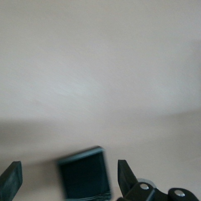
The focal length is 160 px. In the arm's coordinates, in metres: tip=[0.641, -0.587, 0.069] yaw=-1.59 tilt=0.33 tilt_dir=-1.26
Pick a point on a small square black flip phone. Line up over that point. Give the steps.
Small square black flip phone: pixel (83, 175)
Where the gripper would land: (57, 145)
Offset right in the image: about 0.037 m
Offset up in the image: about -0.046 m
Image right, in the arm's axes = (cos(yaw), sin(yaw)) = (cos(-1.59), sin(-1.59)) = (-0.019, -1.000)
Image up, in the arm's axes = (-sin(yaw), cos(yaw)) = (1.000, -0.019)
Move = offset right * image right + offset up * image up = 0.037 * (-0.019, -1.000) + (-0.046) * (1.000, -0.019) = (-0.047, -0.036) m
Target = tip + move = (0.641, -0.587) + (-0.047, -0.036) = (0.594, -0.623) m
Distance to move = sqrt((-0.047)^2 + (-0.036)^2) = 0.059 m
Lined up before moving (within 0.02 m)? 0.059 >= 0.02, so no
